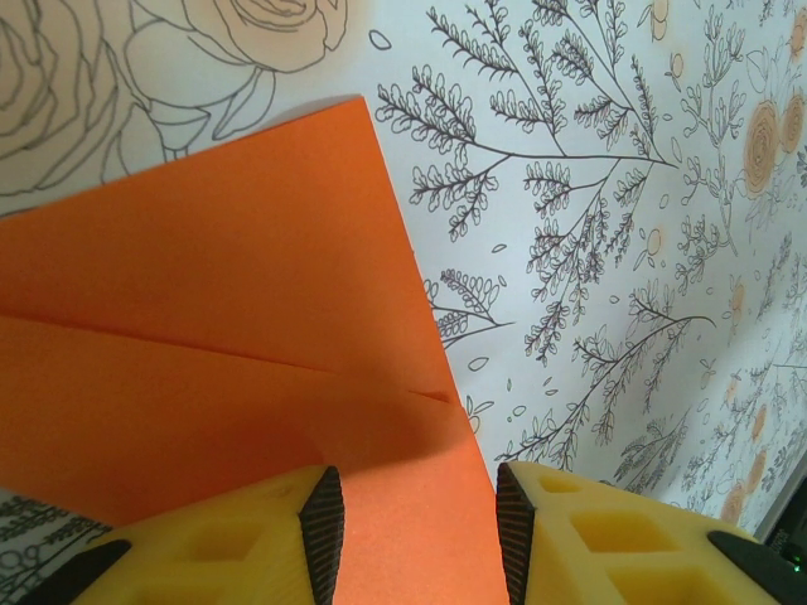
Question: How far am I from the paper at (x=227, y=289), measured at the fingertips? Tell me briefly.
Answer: Around 5.0 centimetres to the paper at (x=227, y=289).

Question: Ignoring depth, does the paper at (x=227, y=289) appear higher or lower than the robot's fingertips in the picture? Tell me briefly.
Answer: In the picture, the paper at (x=227, y=289) appears higher than the robot's fingertips.

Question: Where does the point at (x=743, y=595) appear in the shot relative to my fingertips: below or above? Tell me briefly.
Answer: In the shot, the point at (x=743, y=595) is below the fingertips.

